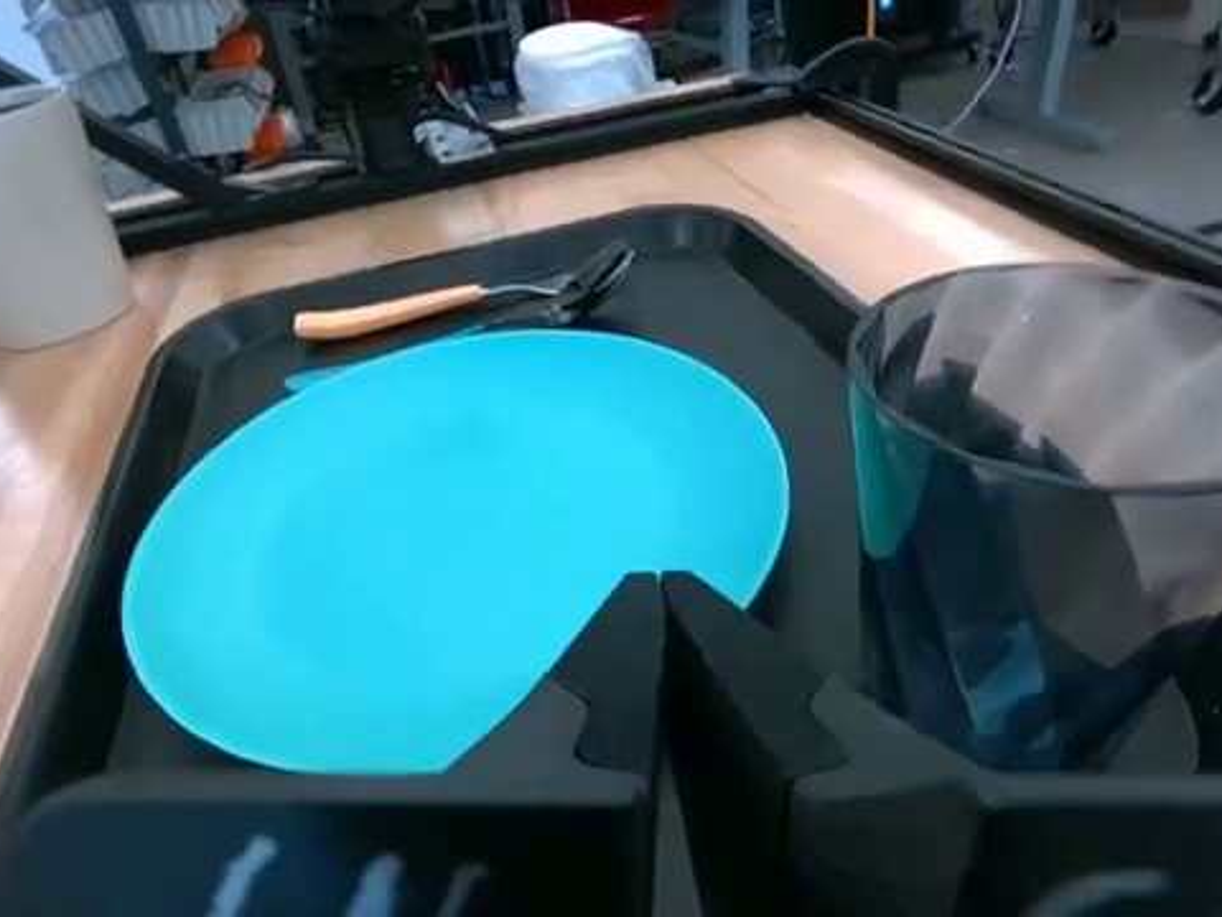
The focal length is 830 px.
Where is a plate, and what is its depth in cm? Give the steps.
Location: (385, 551)
Opposite edges: (152, 697), (733, 384)
Span in the image = √((733 − 152)² + (697 − 384)²) = 660 px
Actual span ≈ 19.7 cm
Depth = focal length × actual span ÷ span in the image = 830 × 19.7 ÷ 660 = 24.8 cm
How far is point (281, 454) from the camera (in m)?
0.30
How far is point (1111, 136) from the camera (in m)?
2.33
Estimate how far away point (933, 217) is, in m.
0.42
